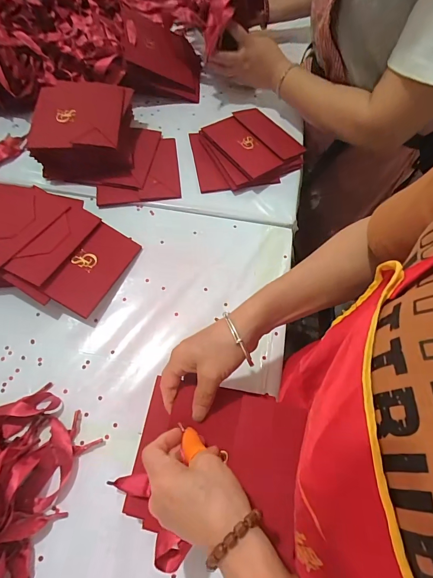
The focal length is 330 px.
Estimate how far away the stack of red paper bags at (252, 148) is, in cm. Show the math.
Edge pixels: (196, 170), (304, 148)
Actual size ~ 19.2 cm
Apparent size = sqrt((304 - 196)**2 + (170 - 148)**2) = 110 px
Depth = focal length * actual size / apparent size = 330 * 19.2 / 110 = 57.6 cm
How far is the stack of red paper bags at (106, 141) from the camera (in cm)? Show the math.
Edge pixels: (26, 143), (176, 144)
Actual size ~ 24.8 cm
Apparent size = sqrt((176 - 26)**2 + (144 - 143)**2) = 150 px
Depth = focal length * actual size / apparent size = 330 * 24.8 / 150 = 54.6 cm
